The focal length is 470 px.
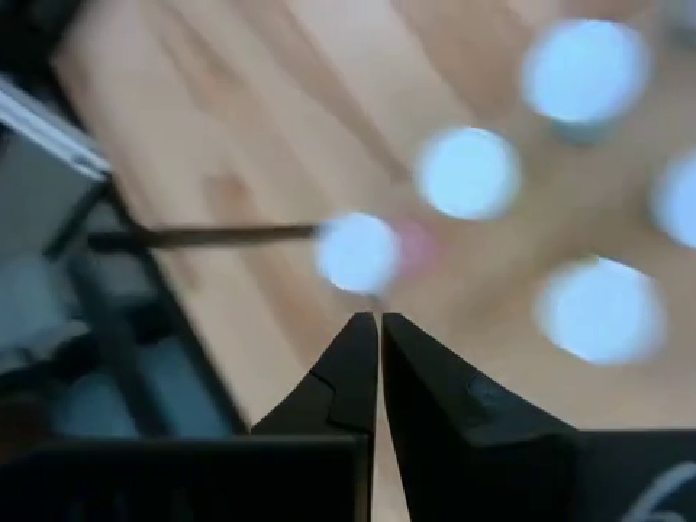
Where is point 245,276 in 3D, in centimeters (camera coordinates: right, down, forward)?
(-6.8, 1.0, 31.2)

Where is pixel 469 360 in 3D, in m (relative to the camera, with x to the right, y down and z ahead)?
(0.052, 0.043, 0.204)

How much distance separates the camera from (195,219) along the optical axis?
0.33 m

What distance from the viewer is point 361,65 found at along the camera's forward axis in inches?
10.37

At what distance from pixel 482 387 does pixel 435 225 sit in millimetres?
141

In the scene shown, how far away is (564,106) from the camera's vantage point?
12.6 cm

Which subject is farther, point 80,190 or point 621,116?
point 80,190

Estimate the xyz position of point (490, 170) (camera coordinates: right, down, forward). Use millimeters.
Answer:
(41, -26, 136)

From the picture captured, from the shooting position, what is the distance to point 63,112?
379 mm

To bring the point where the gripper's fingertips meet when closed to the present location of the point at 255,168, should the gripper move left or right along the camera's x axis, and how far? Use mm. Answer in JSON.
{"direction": "left", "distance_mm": 67}

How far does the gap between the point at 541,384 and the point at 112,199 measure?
1.081 feet

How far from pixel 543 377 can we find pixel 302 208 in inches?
6.45

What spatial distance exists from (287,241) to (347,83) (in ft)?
0.33

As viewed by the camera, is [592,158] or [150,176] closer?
[592,158]

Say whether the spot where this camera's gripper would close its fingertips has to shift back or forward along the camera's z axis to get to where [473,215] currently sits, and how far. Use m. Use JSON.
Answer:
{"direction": "forward", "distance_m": 0.029}

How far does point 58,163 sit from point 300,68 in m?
0.24

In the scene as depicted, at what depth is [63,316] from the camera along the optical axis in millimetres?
524

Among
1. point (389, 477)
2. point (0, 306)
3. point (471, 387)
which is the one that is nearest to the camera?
point (471, 387)

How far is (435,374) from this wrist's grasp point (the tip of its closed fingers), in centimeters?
3.5

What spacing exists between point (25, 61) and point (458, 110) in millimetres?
344

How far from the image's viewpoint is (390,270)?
154 millimetres

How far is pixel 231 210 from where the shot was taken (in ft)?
1.03

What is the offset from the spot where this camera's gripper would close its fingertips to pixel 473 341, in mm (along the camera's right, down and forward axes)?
(45, 16, 93)

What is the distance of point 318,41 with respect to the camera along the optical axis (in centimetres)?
27.4

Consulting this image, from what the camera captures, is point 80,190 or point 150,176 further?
point 80,190

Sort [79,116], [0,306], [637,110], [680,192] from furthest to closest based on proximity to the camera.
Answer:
[0,306], [79,116], [637,110], [680,192]

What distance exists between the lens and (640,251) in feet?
0.57
